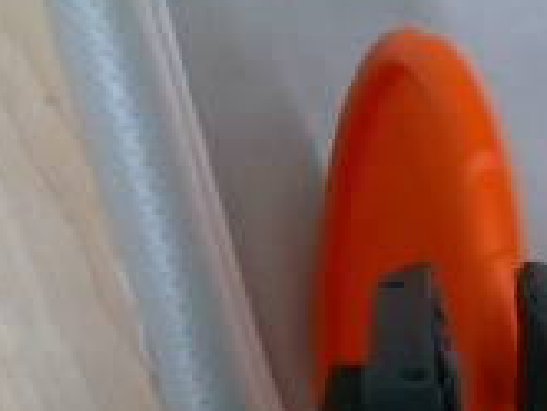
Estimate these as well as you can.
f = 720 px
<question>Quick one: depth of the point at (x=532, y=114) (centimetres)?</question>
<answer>About 25.9 centimetres.</answer>
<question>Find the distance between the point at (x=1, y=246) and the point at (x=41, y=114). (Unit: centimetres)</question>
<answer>Estimated: 4.6 centimetres.</answer>
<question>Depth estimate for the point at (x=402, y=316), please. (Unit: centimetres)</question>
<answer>That's 9.0 centimetres.</answer>
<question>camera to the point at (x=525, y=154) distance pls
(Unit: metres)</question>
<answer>It's 0.259 metres away.</answer>
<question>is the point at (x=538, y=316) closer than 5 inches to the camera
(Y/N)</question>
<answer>Y</answer>
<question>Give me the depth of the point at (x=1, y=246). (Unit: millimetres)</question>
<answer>Estimated at 258 millimetres.</answer>
